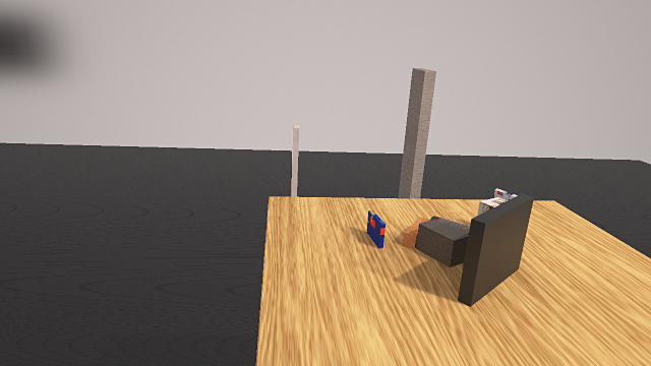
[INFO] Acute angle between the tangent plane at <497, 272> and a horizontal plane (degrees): 90
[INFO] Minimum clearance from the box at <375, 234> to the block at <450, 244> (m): 0.068
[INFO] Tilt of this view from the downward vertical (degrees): 72
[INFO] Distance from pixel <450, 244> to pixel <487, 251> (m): 0.125
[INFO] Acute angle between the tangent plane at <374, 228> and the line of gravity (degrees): 0
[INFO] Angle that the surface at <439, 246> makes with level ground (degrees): 90
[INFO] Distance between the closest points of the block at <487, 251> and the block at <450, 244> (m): 0.058
